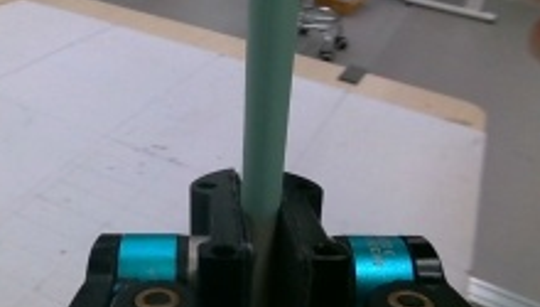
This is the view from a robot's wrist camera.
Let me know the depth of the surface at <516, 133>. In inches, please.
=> approximately 78.0 inches
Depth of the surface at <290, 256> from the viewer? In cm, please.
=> approximately 8.3 centimeters
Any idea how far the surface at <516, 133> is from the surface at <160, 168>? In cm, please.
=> approximately 187.3 centimeters
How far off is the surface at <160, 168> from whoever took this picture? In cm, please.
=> approximately 34.9 centimeters
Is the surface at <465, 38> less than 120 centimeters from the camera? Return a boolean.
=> false
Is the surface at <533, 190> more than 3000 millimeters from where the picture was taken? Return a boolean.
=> false
